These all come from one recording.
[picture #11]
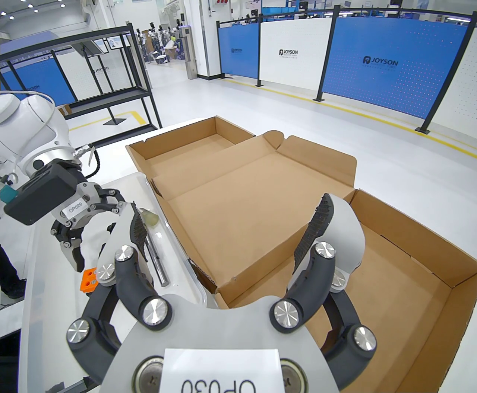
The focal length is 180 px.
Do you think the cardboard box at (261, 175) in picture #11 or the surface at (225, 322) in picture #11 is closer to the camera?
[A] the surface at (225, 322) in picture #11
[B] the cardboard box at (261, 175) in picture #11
[A]
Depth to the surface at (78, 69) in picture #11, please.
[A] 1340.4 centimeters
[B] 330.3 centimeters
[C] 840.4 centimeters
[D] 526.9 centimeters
[B]
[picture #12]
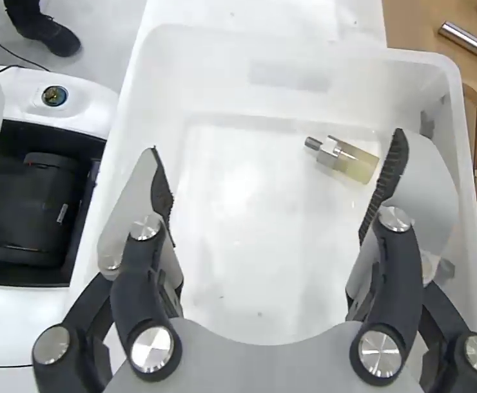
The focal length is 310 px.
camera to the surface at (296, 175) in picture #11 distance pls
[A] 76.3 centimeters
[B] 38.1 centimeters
[B]
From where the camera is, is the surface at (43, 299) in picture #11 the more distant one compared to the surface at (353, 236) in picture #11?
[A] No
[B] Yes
[B]
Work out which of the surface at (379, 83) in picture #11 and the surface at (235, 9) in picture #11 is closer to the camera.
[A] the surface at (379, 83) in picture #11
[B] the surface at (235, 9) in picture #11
[A]
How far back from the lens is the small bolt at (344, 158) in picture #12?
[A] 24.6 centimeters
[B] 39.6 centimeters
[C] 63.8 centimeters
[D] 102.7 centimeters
[A]
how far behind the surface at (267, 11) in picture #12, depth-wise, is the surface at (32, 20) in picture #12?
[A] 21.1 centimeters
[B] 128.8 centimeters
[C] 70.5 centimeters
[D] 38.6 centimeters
[C]
